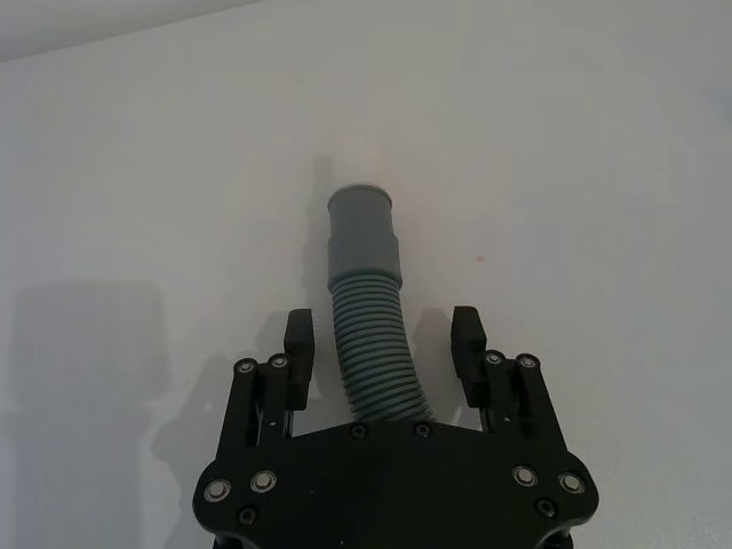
**Question:** which is nearer, the point at x=556, y=311 or the ribbed pipe at x=368, y=332
**Answer:** ribbed pipe at x=368, y=332

**Question:** Roughly how far is the ribbed pipe at x=368, y=332 from the point at x=582, y=436 in the actual scene (centimeters)? Digits only.
**Answer:** 9

**Question:** If you measured straight from the point at x=446, y=176 to the point at x=603, y=416 with a ruler, what would you get (centimeters)? Digits only.
**Answer:** 13

**Question:** I'd like to know which is nearer the camera: the point at x=88, y=105 or the point at x=446, y=176.
**Answer:** point at x=446, y=176

